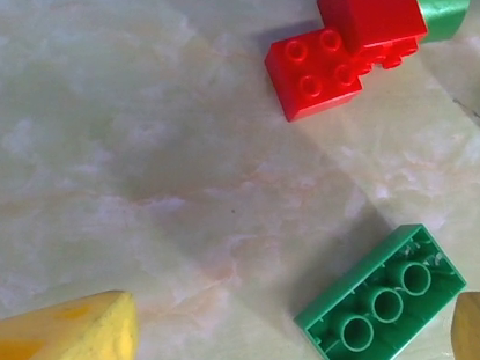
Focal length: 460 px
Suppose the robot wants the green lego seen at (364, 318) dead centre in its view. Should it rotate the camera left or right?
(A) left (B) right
B
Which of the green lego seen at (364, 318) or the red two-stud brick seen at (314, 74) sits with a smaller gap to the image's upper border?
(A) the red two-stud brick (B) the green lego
A
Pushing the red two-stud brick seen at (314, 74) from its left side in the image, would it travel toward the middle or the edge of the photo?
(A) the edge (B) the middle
A
